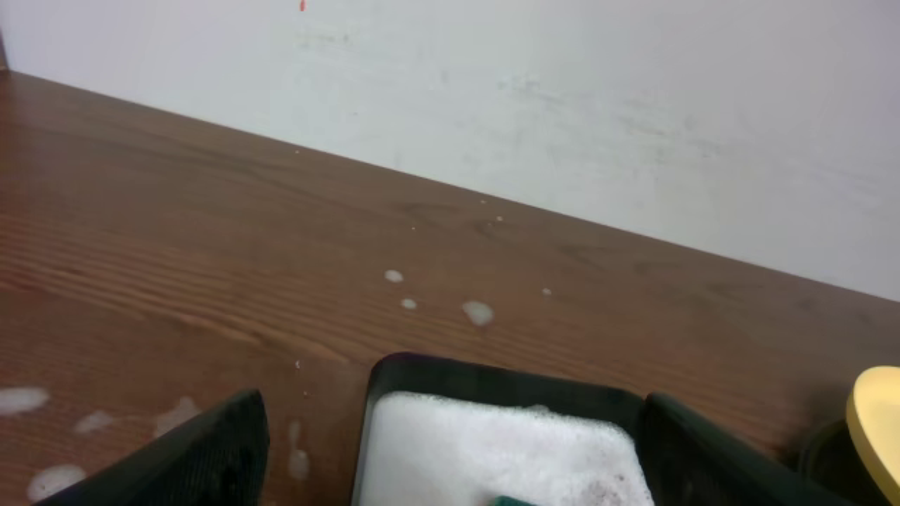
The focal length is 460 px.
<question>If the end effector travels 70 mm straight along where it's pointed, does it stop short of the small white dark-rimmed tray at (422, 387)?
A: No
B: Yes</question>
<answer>B</answer>
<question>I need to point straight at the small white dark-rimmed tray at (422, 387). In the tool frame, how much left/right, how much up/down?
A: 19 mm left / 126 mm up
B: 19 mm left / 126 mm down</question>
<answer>B</answer>
